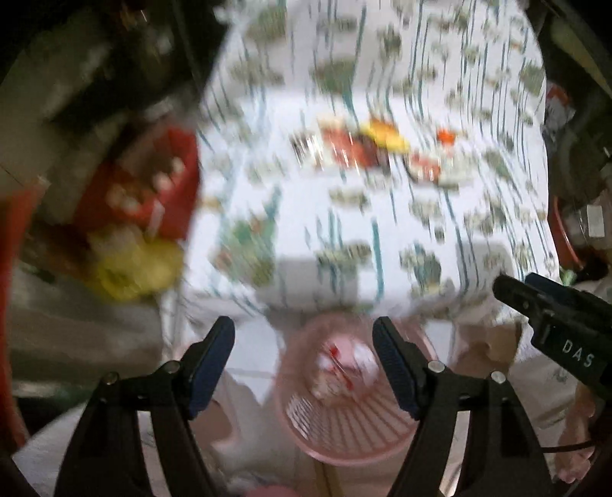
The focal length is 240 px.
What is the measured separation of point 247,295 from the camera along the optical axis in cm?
21.2

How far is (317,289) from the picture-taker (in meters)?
0.21

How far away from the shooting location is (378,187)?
249 millimetres

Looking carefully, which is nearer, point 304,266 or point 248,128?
point 304,266

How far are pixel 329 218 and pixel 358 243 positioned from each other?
39 mm

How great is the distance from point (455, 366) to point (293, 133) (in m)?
0.60

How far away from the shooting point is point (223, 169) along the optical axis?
25.9 centimetres

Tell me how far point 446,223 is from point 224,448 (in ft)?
2.02

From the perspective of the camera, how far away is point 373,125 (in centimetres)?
27.9

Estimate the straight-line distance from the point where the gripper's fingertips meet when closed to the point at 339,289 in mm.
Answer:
86

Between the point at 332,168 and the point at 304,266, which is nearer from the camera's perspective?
the point at 304,266

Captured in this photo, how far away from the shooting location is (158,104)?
1.228 ft

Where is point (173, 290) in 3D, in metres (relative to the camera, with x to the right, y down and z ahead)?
(-0.317, 0.079, 0.503)

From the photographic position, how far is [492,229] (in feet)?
0.76

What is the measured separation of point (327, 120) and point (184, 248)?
1.471 feet

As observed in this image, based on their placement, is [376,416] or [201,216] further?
[376,416]

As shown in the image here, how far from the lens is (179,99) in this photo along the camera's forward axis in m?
0.40

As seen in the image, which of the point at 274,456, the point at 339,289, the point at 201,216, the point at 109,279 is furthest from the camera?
the point at 274,456

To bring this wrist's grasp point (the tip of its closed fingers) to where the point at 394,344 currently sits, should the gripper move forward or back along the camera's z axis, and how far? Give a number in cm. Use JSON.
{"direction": "back", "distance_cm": 4.4}

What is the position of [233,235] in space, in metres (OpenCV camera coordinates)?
(-0.071, -0.023, 0.229)

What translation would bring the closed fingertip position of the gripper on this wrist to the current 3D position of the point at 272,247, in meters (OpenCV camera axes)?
(-0.030, -0.044, 0.093)

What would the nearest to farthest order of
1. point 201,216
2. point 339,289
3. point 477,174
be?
point 339,289, point 201,216, point 477,174

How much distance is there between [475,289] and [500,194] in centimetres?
17.3

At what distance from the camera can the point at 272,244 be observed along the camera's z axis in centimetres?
22.5

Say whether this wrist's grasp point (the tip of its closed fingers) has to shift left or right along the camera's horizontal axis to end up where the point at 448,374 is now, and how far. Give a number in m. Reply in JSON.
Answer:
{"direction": "right", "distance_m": 0.052}

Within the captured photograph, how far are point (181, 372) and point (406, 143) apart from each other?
33.6cm

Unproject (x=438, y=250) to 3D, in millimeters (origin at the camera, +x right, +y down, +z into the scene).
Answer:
(143, -7, 220)
